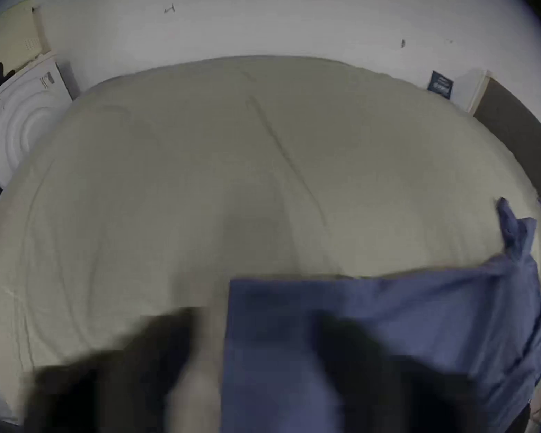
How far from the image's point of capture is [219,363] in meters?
0.100

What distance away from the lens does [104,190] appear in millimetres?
184

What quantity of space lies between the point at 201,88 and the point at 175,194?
29.9cm

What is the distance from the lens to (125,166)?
205 mm

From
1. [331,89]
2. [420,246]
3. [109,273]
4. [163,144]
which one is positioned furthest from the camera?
[331,89]

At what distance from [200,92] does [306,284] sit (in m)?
0.391

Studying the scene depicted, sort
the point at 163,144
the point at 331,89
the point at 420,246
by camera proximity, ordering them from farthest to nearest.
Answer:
the point at 331,89 → the point at 163,144 → the point at 420,246

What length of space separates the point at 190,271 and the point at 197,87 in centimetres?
39.9

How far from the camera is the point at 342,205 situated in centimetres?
18.1

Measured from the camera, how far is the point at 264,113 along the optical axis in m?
0.272

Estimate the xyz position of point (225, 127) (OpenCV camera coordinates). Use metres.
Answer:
(-0.059, -0.122, 0.246)

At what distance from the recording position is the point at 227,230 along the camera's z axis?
160mm

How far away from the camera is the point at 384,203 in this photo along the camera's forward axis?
0.611ft

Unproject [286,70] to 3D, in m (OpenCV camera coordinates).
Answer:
(0.050, -0.391, 0.435)

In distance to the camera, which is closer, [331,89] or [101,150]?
[101,150]

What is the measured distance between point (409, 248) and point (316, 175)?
0.395 feet

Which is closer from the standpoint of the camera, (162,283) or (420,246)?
(162,283)

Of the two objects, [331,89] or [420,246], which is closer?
[420,246]

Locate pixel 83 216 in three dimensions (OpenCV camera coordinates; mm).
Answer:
(-221, -4, 163)

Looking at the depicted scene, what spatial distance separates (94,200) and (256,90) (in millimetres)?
327

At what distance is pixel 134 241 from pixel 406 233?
0.261 meters

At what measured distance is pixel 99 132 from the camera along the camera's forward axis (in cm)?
26.6

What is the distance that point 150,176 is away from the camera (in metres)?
0.194
